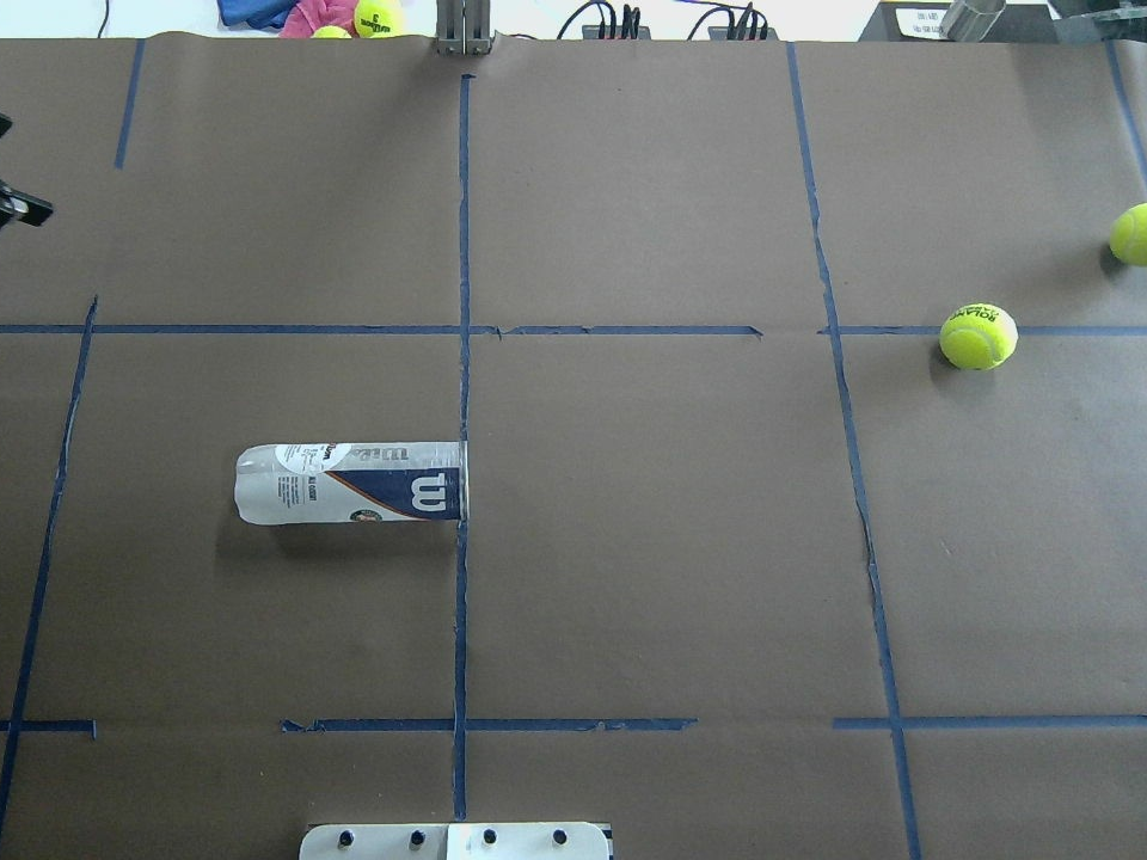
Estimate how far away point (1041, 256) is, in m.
0.935
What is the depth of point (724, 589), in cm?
79.9
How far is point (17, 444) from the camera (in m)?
0.850
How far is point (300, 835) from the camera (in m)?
0.717
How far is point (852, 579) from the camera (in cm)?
80.2
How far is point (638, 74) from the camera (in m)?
1.025
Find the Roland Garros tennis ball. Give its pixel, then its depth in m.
(974, 336), 0.837 m
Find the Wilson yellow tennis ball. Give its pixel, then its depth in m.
(1145, 233), 0.890 m
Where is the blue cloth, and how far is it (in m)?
(235, 14), 1.174 m
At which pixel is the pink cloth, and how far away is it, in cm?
(308, 16), 116.0 cm
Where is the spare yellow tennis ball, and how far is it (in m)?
(373, 18), 1.118 m
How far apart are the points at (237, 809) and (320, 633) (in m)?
0.163
